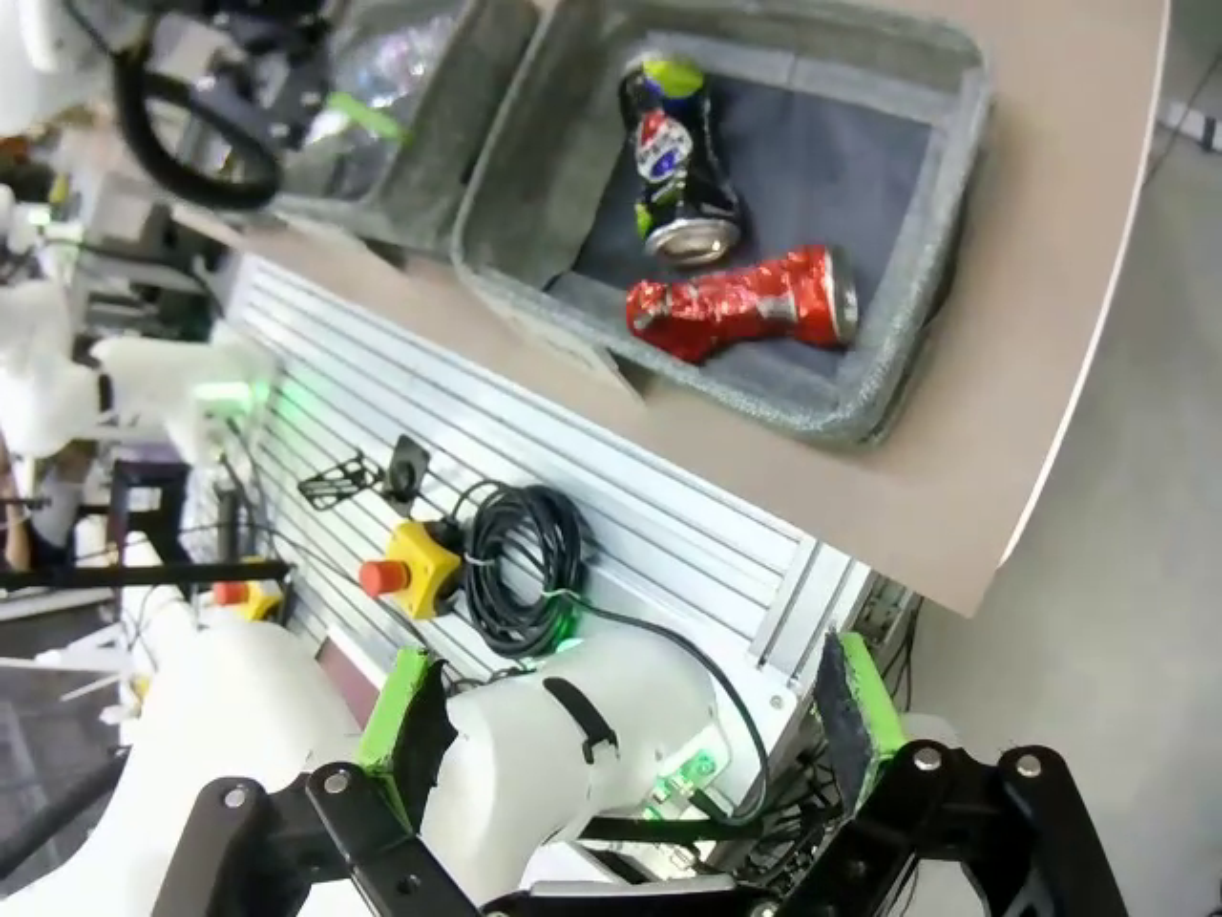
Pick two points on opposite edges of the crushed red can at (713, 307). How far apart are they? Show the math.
True size ≈ 12.8 cm
Opposite edges: (627, 317), (856, 292)
Apparent size = sqrt((856 - 627)^2 + (317 - 292)^2) = 230 px
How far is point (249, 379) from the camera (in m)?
0.943
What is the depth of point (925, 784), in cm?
9.0
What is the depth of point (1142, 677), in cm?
88.2
